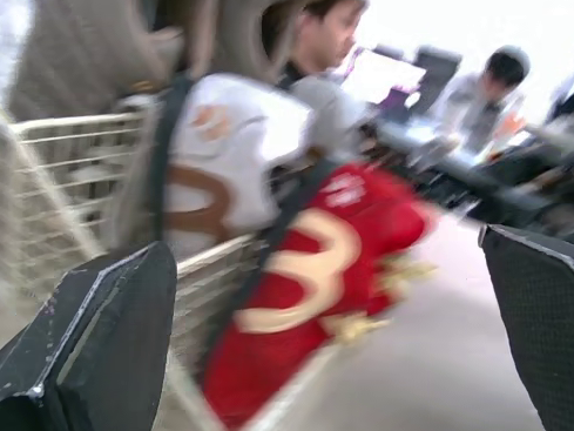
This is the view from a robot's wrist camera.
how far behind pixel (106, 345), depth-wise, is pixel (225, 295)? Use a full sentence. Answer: The distance from the camera to pixel (225, 295) exceeds that to pixel (106, 345) by 152 mm.
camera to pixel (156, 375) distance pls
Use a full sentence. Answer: The camera sees pixel (156, 375) at a depth of 85 mm.
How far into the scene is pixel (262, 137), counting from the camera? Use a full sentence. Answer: In camera coordinates, pixel (262, 137) has a depth of 195 mm.
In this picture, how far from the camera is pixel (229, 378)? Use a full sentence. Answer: The depth of pixel (229, 378) is 215 mm.
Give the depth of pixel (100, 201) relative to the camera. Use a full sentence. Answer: Pixel (100, 201) lies at roughly 213 mm from the camera.
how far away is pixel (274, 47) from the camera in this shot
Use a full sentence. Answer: Relative to the camera, pixel (274, 47) sits at a depth of 310 mm.
